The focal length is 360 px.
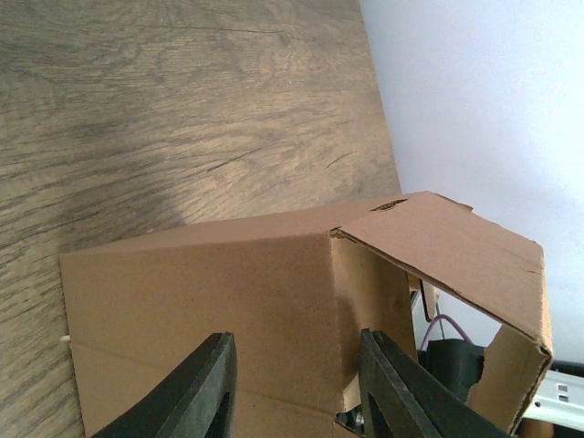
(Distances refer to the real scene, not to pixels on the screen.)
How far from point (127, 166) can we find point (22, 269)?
0.087 metres

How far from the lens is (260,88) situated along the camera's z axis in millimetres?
356

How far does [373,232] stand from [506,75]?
0.595m

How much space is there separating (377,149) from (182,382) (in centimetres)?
56.2

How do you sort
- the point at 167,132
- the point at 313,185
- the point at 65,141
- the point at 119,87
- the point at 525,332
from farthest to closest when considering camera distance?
1. the point at 313,185
2. the point at 167,132
3. the point at 119,87
4. the point at 65,141
5. the point at 525,332

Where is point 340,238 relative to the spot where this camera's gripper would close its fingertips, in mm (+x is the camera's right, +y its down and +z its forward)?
(12, -30, 4)

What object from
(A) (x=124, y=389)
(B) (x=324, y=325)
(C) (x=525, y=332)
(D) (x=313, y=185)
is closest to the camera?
(C) (x=525, y=332)

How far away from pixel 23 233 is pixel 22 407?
9.0 centimetres

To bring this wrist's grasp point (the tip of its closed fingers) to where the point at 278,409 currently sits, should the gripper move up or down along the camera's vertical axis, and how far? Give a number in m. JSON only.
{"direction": "down", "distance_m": 0.022}

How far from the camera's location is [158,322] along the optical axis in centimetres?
14.6

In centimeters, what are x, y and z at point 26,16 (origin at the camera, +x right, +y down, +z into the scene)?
(-15.1, -11.5, 19.8)

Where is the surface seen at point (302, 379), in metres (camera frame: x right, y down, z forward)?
(0.002, 0.045, 0.102)

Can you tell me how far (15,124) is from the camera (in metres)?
0.189

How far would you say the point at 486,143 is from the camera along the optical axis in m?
0.605

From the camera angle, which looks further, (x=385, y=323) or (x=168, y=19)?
(x=168, y=19)

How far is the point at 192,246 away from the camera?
13.0cm

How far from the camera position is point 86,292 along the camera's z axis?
0.184 m

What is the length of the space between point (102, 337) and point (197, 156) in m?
0.157

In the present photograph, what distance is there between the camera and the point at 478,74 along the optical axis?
573 millimetres

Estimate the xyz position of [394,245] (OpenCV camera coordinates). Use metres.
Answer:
(0.027, 0.006, 0.096)

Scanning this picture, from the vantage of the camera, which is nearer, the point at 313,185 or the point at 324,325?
the point at 324,325

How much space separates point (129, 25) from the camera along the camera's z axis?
0.811 ft

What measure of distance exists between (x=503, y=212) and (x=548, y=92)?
8.06 inches

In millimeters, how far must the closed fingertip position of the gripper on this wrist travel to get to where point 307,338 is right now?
6

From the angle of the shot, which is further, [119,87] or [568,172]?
[568,172]

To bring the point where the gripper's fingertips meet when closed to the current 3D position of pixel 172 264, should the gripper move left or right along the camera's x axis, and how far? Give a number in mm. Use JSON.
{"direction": "left", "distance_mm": 48}

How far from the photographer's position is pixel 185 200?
27.4cm
